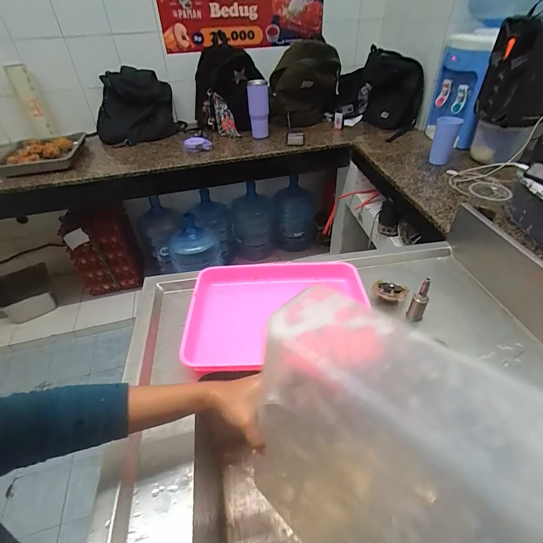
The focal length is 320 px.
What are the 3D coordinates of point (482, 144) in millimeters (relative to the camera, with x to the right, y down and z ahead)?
(750, -454, 1133)

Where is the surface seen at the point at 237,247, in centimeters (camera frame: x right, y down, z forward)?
(-21.2, -15.4, 200.9)

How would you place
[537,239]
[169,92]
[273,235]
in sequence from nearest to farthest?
[537,239] → [169,92] → [273,235]

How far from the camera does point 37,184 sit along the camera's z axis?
1.161 meters

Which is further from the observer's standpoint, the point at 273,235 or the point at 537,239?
the point at 273,235

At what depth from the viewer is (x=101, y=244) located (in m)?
1.641

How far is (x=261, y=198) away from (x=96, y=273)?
1.035 metres

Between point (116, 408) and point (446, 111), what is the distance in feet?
4.904

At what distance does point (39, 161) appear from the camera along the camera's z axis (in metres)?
1.222

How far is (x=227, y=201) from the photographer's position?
1.867m

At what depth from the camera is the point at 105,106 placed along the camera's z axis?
1532 millimetres

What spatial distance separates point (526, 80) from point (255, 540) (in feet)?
4.593

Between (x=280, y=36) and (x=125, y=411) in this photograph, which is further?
(x=280, y=36)

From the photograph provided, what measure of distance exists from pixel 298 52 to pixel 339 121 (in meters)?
0.338

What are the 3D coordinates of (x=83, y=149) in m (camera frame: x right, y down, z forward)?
(-0.823, -0.534, 1.397)

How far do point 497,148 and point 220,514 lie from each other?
1346 mm

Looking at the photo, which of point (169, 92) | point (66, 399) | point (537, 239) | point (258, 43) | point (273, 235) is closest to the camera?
point (66, 399)

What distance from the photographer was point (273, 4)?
1.578 meters

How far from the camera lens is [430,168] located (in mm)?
1198

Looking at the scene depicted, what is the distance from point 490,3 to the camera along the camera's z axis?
3.690ft

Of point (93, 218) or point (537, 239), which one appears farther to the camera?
point (93, 218)

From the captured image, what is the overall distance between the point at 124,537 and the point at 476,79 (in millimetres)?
1591

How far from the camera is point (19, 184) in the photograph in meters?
1.158
